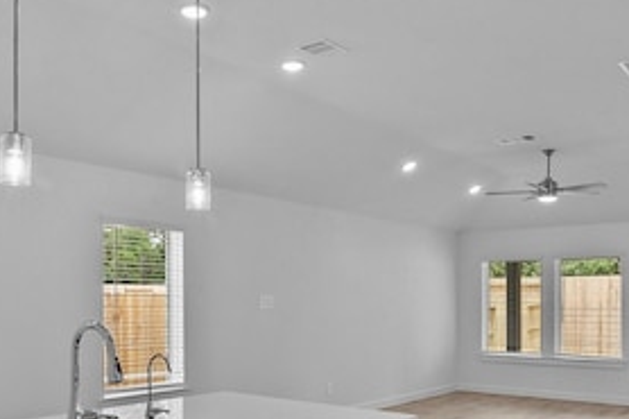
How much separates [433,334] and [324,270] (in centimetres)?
268

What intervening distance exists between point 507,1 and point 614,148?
4.04 meters

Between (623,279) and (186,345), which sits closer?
(186,345)

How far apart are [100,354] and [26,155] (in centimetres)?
343

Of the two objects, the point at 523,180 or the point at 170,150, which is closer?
the point at 170,150

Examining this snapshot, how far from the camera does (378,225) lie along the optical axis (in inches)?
351

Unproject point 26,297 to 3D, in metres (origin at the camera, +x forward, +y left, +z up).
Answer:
(4.91, 2.06, -0.63)

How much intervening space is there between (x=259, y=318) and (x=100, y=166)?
7.49ft

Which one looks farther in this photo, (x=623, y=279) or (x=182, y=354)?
(x=623, y=279)

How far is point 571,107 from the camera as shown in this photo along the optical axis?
6058 mm

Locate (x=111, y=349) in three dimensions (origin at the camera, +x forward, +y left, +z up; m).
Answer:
(2.28, 0.67, -0.47)

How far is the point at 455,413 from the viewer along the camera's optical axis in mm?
8493

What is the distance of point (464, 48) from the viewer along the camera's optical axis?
184 inches

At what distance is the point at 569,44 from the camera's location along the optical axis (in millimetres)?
4623

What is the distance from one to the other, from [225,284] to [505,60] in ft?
10.4

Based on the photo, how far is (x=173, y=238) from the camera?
20.6 feet

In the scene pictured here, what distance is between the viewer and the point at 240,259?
22.4 ft

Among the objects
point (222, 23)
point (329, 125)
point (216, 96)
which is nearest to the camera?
point (222, 23)

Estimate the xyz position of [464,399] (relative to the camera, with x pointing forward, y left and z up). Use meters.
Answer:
(9.56, -1.99, -2.57)

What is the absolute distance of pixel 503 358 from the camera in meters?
10.1

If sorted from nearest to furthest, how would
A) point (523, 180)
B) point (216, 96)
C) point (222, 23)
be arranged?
point (222, 23) → point (216, 96) → point (523, 180)

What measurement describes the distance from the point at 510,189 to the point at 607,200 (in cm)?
114

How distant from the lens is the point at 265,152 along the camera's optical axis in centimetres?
632
